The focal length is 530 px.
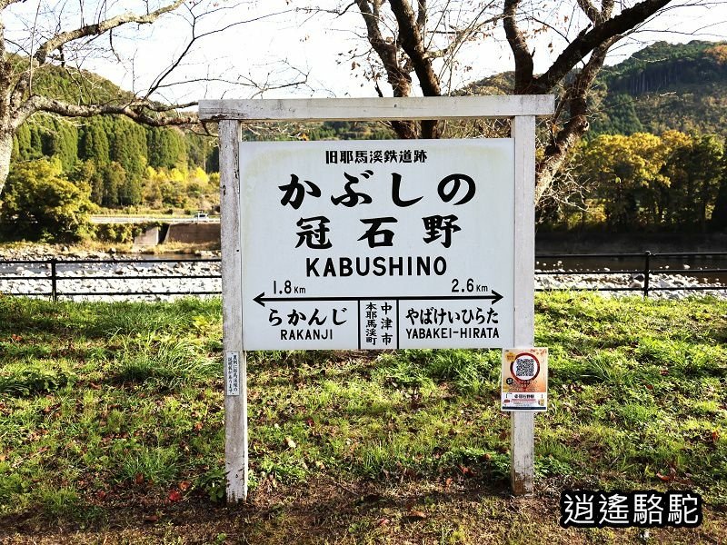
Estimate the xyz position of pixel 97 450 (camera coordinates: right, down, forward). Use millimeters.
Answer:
(-1829, 1229, 3645)

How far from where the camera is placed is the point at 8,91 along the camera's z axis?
5.69 meters

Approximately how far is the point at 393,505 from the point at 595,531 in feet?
3.58

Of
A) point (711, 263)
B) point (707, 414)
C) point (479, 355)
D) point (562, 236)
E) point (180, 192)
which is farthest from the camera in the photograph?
point (180, 192)

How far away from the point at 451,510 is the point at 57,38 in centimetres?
620

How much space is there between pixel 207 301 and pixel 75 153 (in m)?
71.5

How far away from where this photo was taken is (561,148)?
19.2 feet

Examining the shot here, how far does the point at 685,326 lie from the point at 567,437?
3538mm

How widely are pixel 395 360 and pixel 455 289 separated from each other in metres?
2.37

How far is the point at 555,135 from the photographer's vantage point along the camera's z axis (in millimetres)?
6020

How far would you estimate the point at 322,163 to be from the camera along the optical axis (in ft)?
9.67

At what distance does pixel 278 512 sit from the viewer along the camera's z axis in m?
3.01

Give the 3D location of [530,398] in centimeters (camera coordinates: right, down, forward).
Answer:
(97, 73, 308)

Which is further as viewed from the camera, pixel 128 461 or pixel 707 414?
pixel 707 414

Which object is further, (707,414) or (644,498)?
(707,414)

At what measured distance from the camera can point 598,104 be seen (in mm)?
6477

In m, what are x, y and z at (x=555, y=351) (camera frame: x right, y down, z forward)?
(1.97, 0.81, 5.42)

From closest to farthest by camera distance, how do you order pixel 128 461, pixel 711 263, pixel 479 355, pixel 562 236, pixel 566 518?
pixel 566 518 → pixel 128 461 → pixel 479 355 → pixel 711 263 → pixel 562 236

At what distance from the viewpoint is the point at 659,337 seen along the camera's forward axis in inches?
233

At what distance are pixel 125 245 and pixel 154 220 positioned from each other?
6.05 m

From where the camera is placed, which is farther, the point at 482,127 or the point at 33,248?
the point at 33,248

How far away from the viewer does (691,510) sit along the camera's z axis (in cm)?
297

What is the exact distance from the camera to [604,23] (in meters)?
5.01
